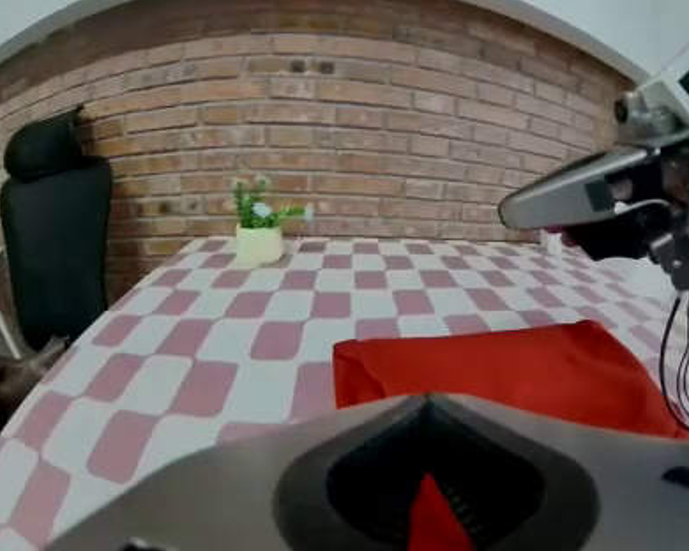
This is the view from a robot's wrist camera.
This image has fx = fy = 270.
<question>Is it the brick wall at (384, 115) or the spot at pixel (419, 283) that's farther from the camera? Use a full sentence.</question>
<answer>Between the brick wall at (384, 115) and the spot at pixel (419, 283), the one lying at greater depth is the brick wall at (384, 115).</answer>
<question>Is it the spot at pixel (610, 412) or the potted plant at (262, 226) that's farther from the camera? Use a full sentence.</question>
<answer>Between the spot at pixel (610, 412) and the potted plant at (262, 226), the one lying at greater depth is the potted plant at (262, 226).</answer>
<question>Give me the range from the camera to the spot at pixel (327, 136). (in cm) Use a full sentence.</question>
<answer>The z-distance from the camera to the spot at pixel (327, 136) is 64.9 centimetres.</answer>
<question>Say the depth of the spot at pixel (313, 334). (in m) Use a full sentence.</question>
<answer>Seen from the camera, the spot at pixel (313, 334) lies at a depth of 0.378 metres.</answer>
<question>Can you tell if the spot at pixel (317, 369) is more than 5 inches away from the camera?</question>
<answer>yes</answer>
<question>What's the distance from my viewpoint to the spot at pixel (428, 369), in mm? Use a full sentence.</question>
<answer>The estimated depth of the spot at pixel (428, 369) from the camera is 257 millimetres.</answer>
